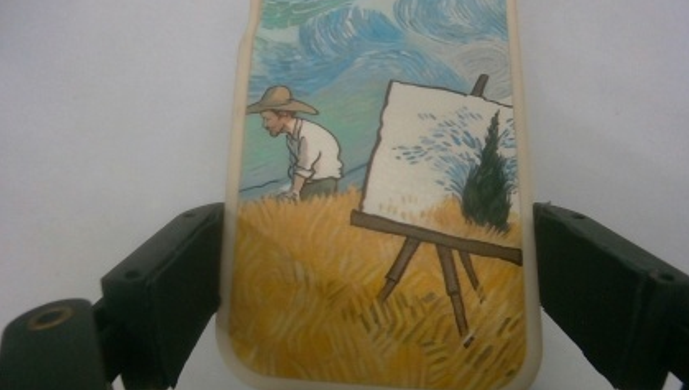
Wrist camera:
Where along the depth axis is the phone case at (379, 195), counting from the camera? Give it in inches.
3.1
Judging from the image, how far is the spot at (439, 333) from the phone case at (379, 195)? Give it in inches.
1.3
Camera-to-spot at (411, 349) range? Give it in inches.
3.0
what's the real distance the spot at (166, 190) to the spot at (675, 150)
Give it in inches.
7.9
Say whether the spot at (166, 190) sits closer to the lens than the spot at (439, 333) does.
no
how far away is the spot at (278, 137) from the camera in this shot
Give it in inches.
3.2
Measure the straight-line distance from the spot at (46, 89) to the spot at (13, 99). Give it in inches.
0.6
